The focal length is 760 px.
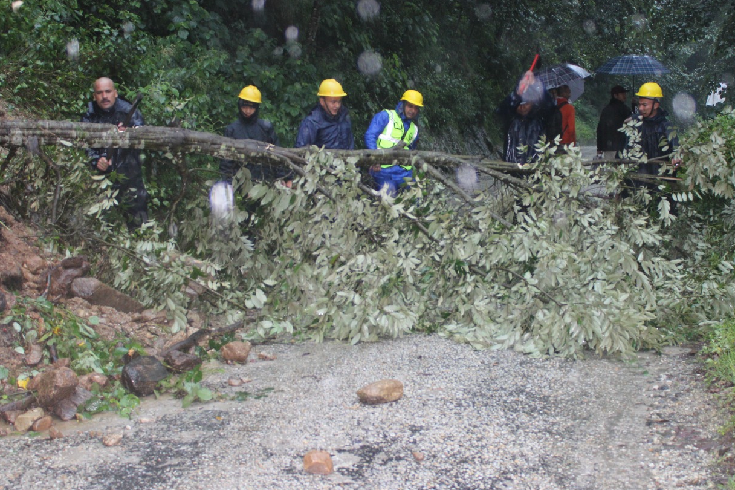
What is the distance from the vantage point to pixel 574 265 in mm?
4848

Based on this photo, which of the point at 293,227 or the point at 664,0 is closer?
the point at 293,227

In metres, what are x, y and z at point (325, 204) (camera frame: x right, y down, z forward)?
(-0.28, -0.27, 5.06)

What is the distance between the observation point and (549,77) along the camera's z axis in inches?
309

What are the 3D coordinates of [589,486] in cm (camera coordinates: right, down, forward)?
(91, 99, 309)

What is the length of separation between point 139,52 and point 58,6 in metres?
0.90

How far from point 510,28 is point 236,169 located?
1370cm

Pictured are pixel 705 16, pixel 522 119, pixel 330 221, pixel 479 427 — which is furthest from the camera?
pixel 705 16

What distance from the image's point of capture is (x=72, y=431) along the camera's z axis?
3731 mm

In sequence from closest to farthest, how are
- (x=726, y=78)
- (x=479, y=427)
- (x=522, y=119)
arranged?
(x=479, y=427) < (x=522, y=119) < (x=726, y=78)

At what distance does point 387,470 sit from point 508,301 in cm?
201

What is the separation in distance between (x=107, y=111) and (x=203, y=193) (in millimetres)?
1101

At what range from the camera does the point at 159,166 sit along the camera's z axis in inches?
301

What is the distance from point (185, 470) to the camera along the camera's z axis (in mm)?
3300

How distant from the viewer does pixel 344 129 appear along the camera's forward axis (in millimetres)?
6552

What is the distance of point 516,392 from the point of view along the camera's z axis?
13.5 ft

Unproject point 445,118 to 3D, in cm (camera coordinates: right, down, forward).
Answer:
(154, -248, 1476)

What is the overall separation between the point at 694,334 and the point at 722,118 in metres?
2.40

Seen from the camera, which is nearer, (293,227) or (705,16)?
(293,227)

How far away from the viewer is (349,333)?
4.97 meters

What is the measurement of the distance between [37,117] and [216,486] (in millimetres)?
5007

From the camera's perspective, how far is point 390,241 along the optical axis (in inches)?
193
